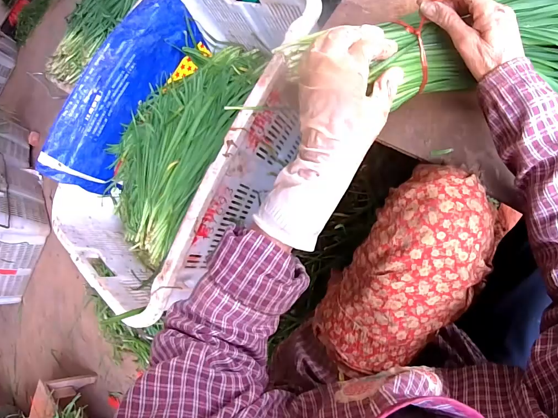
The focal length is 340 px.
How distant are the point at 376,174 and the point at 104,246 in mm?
634

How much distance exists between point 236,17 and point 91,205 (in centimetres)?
58.8

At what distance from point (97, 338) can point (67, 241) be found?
59.0 cm

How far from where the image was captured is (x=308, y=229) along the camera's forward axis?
0.297m

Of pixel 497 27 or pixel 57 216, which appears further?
pixel 57 216

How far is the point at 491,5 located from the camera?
20.1 centimetres

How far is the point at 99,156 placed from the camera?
0.768 m

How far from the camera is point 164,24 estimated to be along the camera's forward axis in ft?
2.400

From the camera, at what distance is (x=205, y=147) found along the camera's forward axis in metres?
0.714

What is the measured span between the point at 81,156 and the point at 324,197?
27.64 inches

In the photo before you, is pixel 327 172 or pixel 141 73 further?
pixel 141 73

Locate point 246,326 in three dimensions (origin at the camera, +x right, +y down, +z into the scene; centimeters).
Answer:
(-3.3, 10.8, 30.4)

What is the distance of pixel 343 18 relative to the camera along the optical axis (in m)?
0.427

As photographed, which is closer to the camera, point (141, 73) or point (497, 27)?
point (497, 27)

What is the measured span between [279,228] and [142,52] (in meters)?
0.689

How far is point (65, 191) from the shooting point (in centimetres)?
72.2

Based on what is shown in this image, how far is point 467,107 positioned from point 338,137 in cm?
19.6

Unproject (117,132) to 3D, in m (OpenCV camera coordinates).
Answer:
(-0.415, -0.195, 0.775)

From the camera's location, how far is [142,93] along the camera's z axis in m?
0.796

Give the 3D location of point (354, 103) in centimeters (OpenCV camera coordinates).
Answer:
(5.7, -8.4, 25.4)

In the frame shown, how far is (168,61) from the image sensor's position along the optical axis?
31.76 inches
